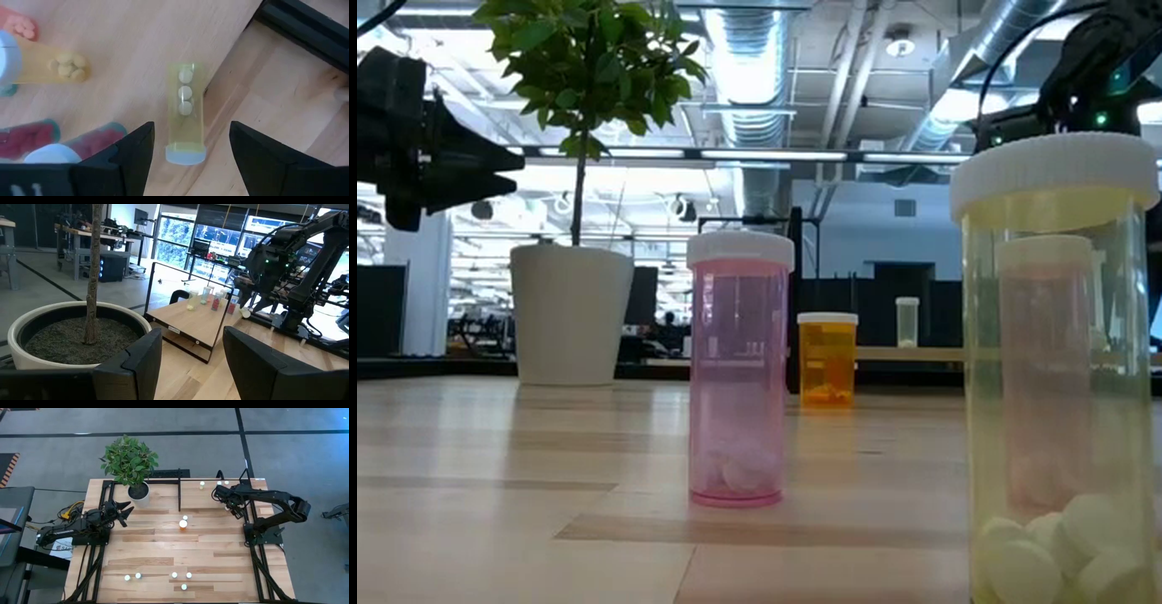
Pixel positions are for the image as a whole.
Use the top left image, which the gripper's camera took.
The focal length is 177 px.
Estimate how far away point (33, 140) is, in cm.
12.4
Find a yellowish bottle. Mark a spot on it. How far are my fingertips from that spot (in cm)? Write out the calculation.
Where the fingertips would meet: at (193, 128), depth ≈ 10.9 cm
Yellowish bottle: at (184, 112), depth ≈ 13.1 cm
Forward = object depth - fingertip depth = 13.1 - 10.9 = 2.2 cm
Right of the fingertips ≈ -0.4 cm
Down from the fingertips ≈ -0.9 cm
Straight-line distance = √(forward² + right² + down²) = √(2.2² + (-0.4)² + (-0.9)²) = 2.4 cm
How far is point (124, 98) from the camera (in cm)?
13.7
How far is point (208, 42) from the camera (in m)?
0.128
